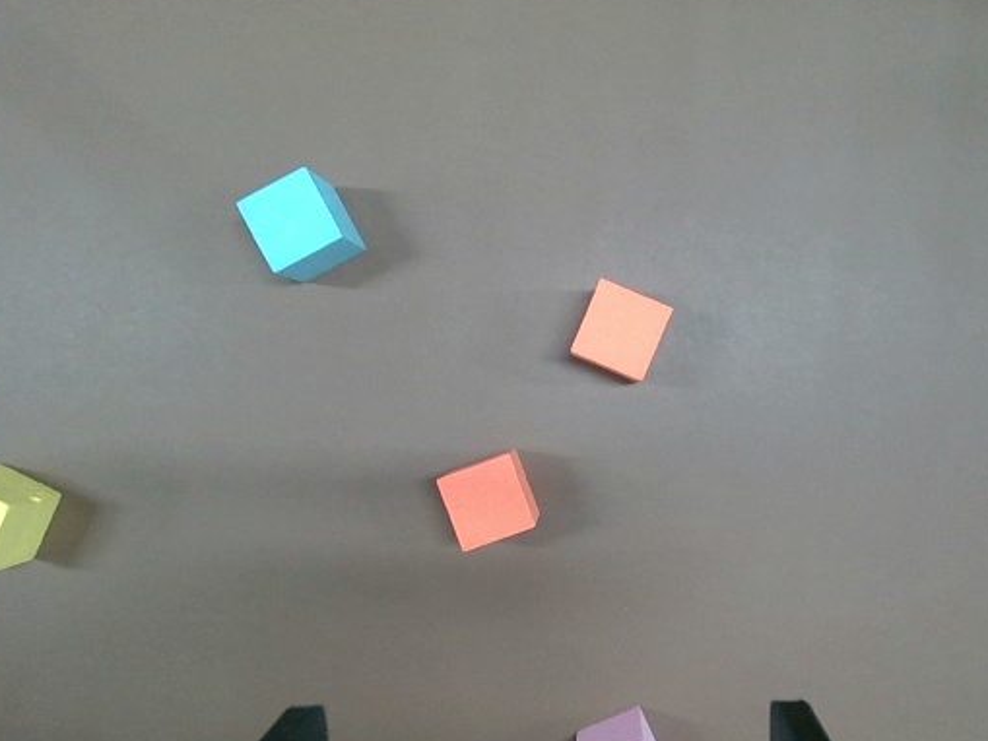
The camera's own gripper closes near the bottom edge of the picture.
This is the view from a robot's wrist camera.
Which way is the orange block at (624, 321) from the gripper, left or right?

Right.

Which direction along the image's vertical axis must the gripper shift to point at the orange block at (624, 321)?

Up.

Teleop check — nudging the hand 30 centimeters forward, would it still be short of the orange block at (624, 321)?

Yes.

